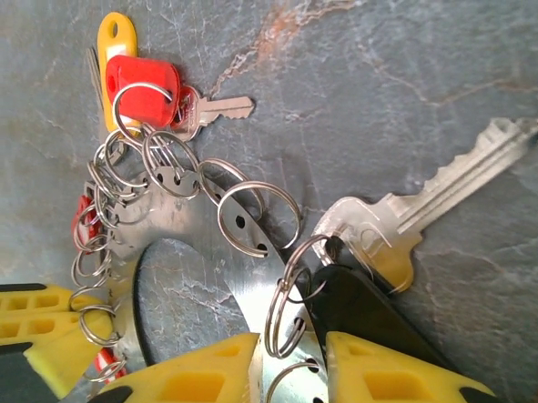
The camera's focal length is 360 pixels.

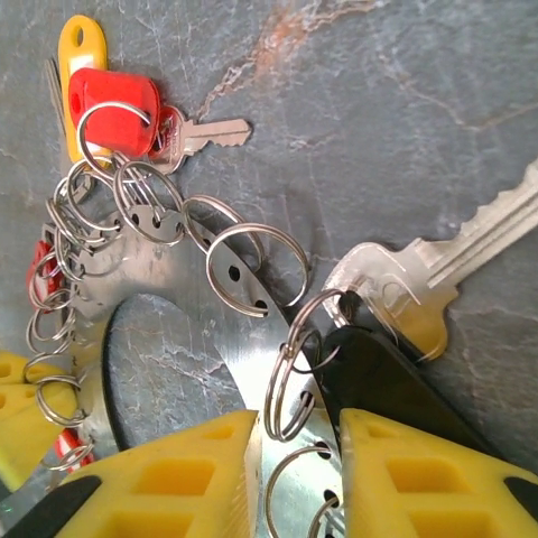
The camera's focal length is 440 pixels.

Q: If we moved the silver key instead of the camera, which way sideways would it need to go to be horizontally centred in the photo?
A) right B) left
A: B)
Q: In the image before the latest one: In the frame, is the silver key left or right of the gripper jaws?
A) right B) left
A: A)
